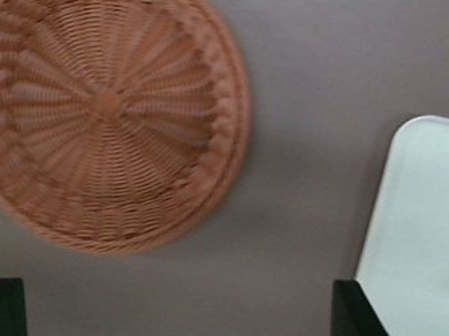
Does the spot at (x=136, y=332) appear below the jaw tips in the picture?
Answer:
yes
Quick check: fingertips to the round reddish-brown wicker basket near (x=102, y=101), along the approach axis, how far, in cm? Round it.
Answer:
38 centimeters
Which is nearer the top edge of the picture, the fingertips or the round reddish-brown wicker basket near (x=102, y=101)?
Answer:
the round reddish-brown wicker basket near (x=102, y=101)
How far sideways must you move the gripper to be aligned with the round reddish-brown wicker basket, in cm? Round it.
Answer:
left by 11 centimeters
